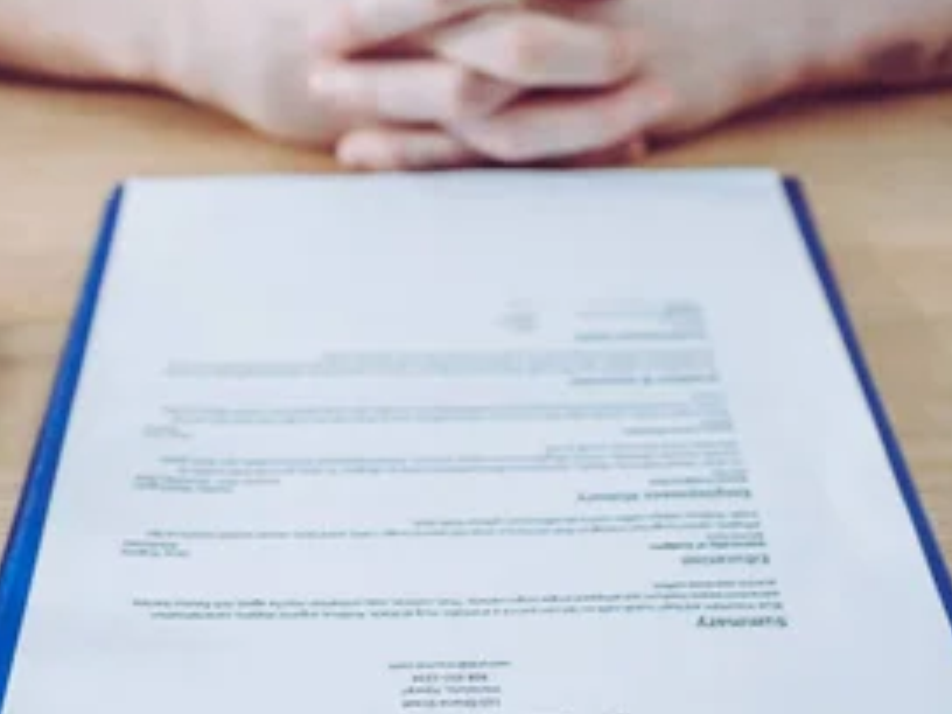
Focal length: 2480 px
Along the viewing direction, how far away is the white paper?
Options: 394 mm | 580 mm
580 mm
